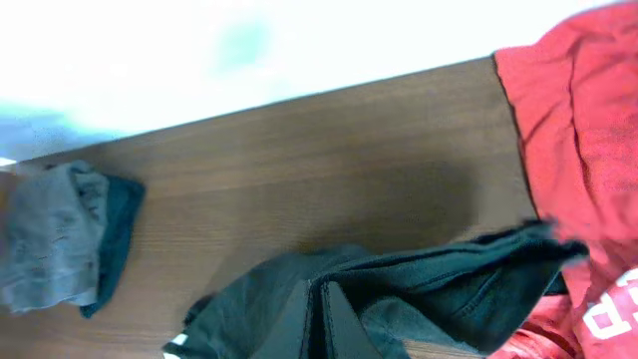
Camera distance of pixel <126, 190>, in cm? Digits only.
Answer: 62.1
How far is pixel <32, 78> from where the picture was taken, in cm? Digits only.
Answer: 49.8
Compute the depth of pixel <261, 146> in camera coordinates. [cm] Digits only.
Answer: 57.1
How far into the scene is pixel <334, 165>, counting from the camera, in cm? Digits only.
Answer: 50.8
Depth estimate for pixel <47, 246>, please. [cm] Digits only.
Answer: 61.3
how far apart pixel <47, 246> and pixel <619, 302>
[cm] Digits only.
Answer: 86.2
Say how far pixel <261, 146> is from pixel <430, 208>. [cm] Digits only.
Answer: 30.0
